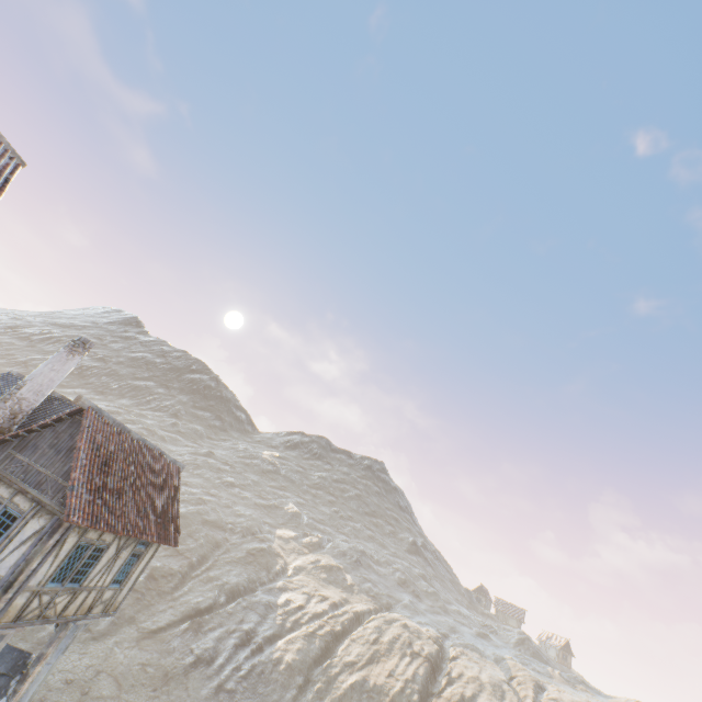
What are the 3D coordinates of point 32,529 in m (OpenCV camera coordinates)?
(-9.55, 5.34, 10.52)

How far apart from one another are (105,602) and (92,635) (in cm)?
2018

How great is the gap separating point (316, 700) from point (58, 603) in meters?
27.4

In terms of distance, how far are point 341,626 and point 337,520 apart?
40560 millimetres

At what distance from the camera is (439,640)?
43094mm

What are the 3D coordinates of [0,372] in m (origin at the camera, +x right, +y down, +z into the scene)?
(-79.50, 4.85, 79.62)

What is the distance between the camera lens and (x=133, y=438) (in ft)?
48.2

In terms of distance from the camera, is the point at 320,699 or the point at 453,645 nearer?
the point at 320,699

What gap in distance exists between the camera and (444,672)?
3691 centimetres

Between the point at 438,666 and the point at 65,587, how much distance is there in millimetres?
41390

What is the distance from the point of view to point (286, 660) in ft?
101

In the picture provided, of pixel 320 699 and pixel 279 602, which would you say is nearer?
pixel 320 699

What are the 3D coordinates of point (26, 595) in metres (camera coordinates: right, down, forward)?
(-9.42, 7.09, 10.20)

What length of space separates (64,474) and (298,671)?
1233 inches

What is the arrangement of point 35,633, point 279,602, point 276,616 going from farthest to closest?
point 279,602 > point 276,616 > point 35,633

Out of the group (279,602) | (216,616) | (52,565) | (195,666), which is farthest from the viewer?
(279,602)

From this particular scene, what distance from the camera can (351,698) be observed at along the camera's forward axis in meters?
29.7

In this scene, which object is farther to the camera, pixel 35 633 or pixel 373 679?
pixel 373 679

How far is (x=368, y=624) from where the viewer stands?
40.5m

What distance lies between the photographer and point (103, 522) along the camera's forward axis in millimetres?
11648

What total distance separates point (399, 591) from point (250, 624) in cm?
3190

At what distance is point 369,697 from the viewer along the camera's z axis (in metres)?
30.3

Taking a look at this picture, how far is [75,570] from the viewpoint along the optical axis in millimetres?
11547
